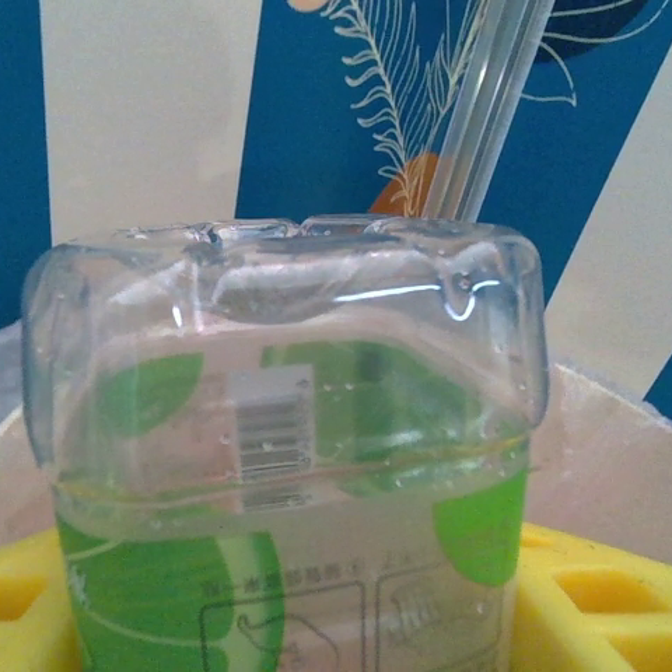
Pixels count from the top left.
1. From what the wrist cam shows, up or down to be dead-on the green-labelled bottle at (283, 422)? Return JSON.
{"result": "up"}
